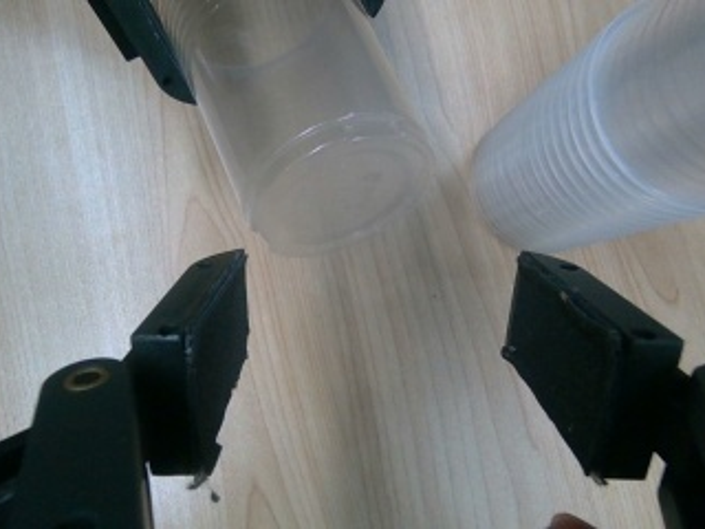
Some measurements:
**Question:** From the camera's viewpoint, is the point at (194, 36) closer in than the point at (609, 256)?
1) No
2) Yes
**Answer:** 2

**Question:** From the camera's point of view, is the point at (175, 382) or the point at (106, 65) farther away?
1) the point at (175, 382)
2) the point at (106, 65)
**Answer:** 2

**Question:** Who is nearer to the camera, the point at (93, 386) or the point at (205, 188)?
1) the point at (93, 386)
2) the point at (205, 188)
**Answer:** 1

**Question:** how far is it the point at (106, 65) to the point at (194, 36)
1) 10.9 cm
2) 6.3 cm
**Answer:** 1

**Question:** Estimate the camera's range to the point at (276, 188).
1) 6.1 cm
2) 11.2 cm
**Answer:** 2

